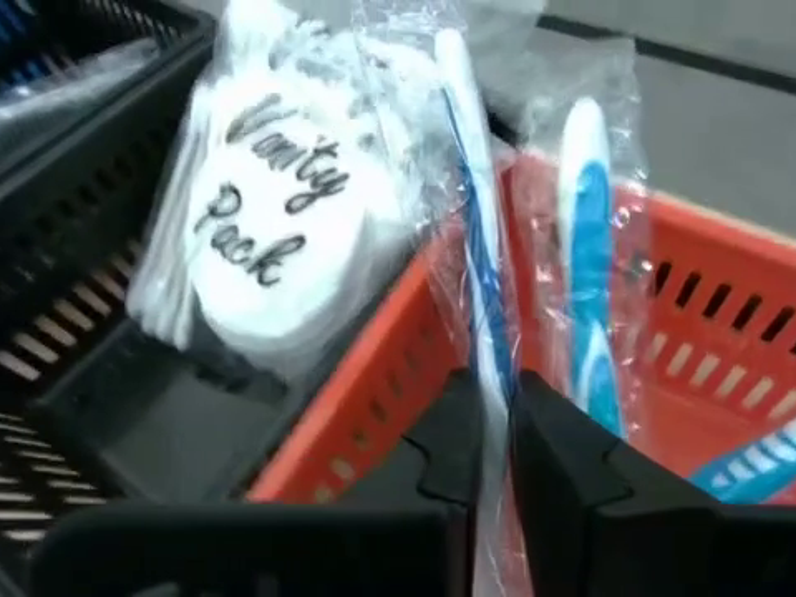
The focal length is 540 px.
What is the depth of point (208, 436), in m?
0.158
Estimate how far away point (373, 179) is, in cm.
12.9
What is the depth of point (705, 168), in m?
1.344
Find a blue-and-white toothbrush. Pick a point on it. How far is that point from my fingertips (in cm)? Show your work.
Where the fingertips would meet: at (494, 392), depth ≈ 10.9 cm
Blue-and-white toothbrush: at (584, 189), depth ≈ 11.4 cm
Forward = object depth − fingertip depth = 11.4 − 10.9 = 0.5 cm
Right of the fingertips ≈ 2.0 cm
Down from the fingertips ≈ -4.2 cm
Straight-line distance = √(forward² + right² + down²) = √(0.5² + 2.0² + (-4.2)²) = 4.7 cm
